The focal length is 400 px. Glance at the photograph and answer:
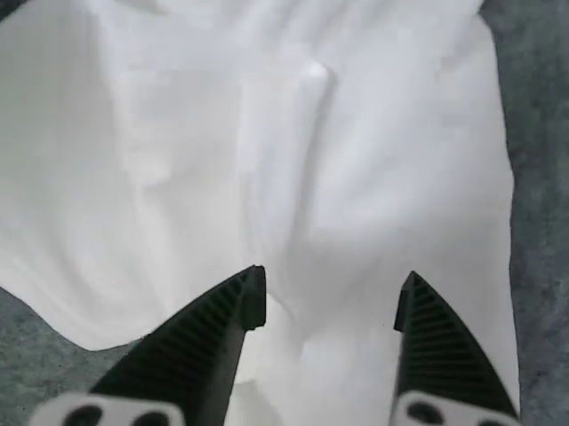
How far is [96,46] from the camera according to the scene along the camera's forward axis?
126mm

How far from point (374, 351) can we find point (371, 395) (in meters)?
0.026

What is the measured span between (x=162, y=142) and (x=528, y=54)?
124 mm

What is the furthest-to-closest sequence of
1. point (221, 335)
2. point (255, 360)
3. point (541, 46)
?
point (255, 360) > point (541, 46) > point (221, 335)

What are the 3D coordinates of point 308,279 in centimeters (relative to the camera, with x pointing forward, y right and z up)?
(15.7, 0.6, -2.6)

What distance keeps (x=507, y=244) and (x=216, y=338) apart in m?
0.118

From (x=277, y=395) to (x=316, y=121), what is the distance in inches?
5.03

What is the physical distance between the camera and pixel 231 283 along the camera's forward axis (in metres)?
0.119

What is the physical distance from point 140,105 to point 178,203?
36 millimetres

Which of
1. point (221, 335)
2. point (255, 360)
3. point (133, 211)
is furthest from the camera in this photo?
point (255, 360)

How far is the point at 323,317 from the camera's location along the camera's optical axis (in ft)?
0.548

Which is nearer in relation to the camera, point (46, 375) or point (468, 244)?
point (468, 244)

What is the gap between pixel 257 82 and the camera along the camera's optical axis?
13.2cm

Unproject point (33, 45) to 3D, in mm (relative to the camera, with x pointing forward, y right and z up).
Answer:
(125, -81, 52)

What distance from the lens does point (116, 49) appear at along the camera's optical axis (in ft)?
0.414

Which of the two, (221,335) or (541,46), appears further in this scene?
(541,46)

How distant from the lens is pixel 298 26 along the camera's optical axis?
124 mm

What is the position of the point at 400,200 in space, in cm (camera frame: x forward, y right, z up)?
(14.7, 4.0, 0.5)

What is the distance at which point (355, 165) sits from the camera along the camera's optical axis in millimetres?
141

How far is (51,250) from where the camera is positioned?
154 mm

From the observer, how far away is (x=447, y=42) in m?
0.127

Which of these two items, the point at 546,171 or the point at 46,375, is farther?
the point at 46,375

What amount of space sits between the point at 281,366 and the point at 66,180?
0.380ft
